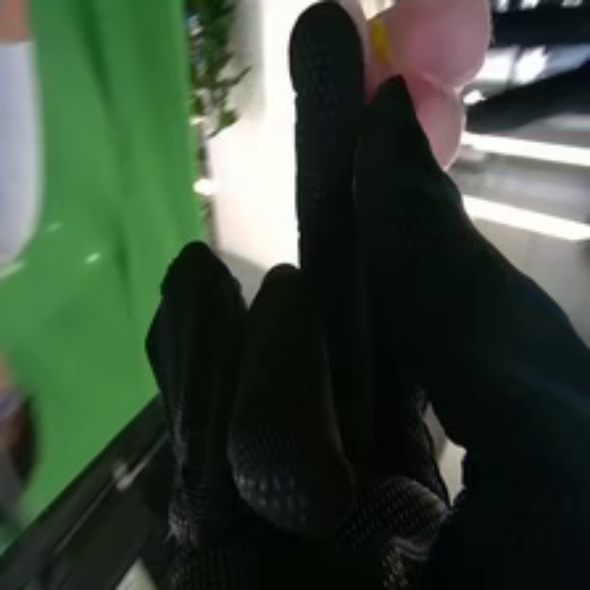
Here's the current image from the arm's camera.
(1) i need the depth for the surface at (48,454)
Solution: The surface at (48,454) sits about 43in away.
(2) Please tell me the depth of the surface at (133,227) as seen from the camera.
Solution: Maybe 48in.
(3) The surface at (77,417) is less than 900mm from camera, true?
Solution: no
